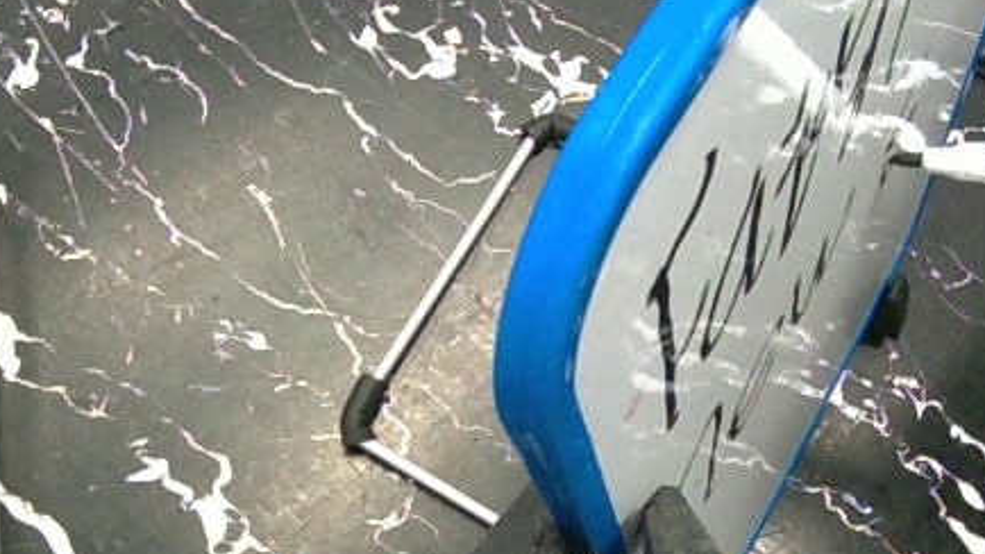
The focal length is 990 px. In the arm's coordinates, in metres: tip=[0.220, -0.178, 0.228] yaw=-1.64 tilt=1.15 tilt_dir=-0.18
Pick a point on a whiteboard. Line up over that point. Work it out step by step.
Whiteboard: pixel (768, 53)
Spot straight below the gripper: (603, 497)
Offset right in the picture: about 0.000 m
Offset up in the picture: about 0.034 m
Picture right, in the arm's axes = (cos(yaw), sin(yaw)) = (cos(-1.64), sin(-1.64)) = (-0.069, -0.998)
Picture up, in the arm's axes = (-sin(yaw), cos(yaw)) = (0.998, -0.069)
Move = offset right * picture right + offset up * picture up = 0.000 * (-0.069, -0.998) + 0.034 * (0.998, -0.069) = (0.034, -0.002) m
New position = tip + move = (0.220, -0.178) + (0.034, -0.002) = (0.254, -0.180) m
Distance to move = sqrt(0.034^2 + (-0.002)^2) = 0.034 m
Already lined up (within 0.02 m)? 0.034 >= 0.02, so no
